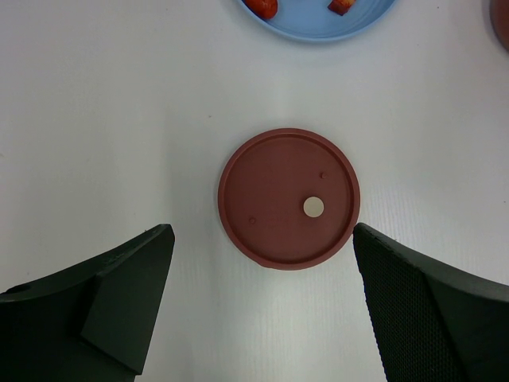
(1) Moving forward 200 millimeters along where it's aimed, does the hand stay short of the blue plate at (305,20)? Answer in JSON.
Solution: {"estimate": true}
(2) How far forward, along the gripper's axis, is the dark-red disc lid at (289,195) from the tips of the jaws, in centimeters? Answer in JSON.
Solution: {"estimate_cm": 12.5}
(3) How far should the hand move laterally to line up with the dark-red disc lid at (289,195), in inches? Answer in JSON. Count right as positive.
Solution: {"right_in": 1.2}
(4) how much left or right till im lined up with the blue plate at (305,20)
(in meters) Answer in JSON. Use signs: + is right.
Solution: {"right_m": 0.047}
